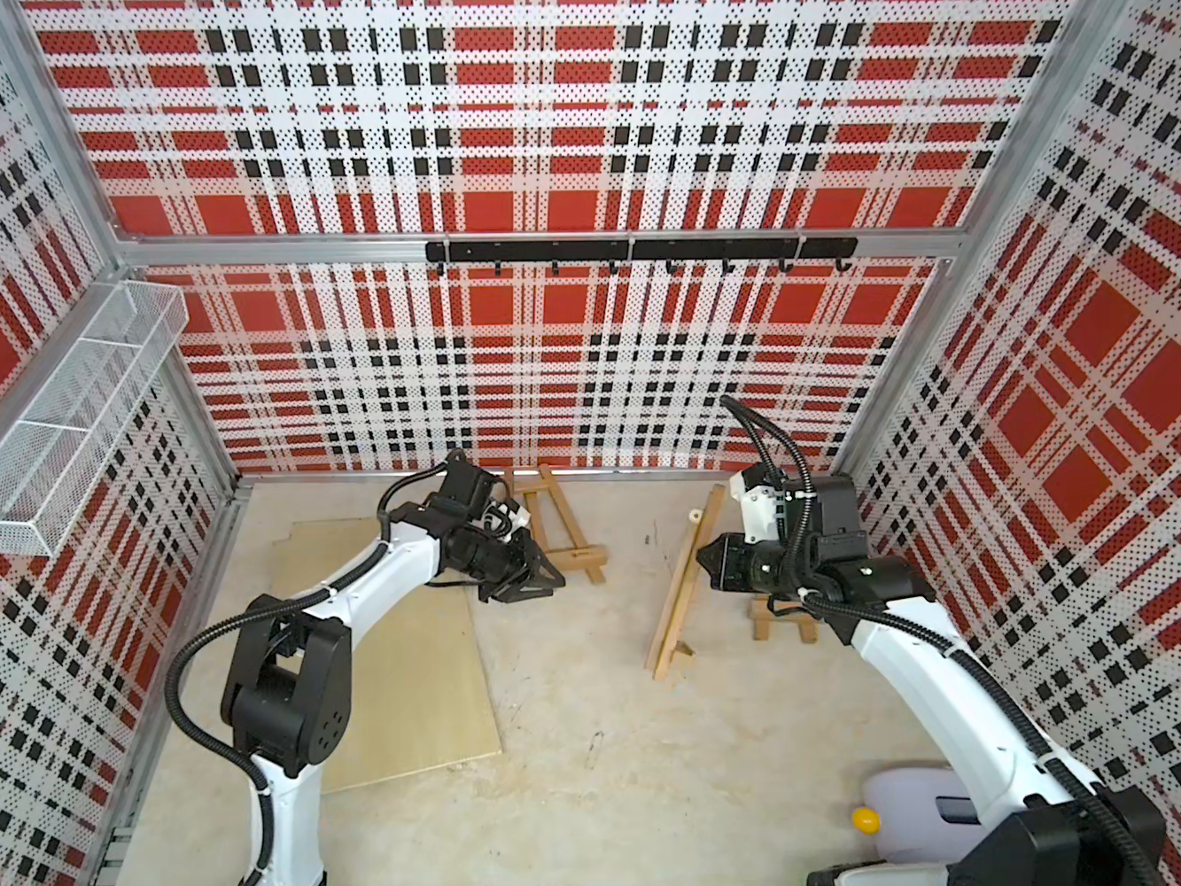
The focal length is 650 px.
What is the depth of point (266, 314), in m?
1.008
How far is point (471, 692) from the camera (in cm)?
93.0
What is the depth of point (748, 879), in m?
0.802
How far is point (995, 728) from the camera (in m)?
0.453
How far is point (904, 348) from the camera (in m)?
1.040
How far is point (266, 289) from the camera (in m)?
0.977
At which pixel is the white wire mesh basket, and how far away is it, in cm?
(19, 498), 69.5 cm
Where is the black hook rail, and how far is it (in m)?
(496, 249), 0.898 m
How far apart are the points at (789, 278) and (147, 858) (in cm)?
119.9
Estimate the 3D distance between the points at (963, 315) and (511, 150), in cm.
69.3
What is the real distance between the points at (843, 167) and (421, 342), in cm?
64.2
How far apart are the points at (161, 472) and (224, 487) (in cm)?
19.1
